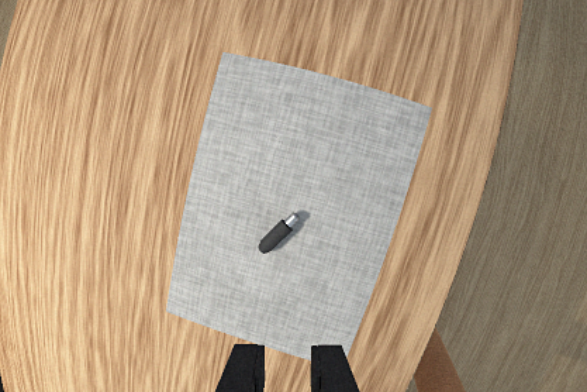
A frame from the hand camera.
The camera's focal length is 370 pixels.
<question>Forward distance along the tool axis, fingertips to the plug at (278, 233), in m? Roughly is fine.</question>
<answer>0.23m</answer>
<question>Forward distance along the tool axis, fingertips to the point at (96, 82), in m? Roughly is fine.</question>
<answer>0.27m</answer>
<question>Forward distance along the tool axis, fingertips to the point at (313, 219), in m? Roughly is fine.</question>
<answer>0.24m</answer>
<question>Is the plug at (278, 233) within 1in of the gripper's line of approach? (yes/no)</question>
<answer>yes</answer>
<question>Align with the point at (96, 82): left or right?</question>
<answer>left</answer>
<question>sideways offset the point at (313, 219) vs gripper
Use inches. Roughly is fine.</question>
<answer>right 1in</answer>
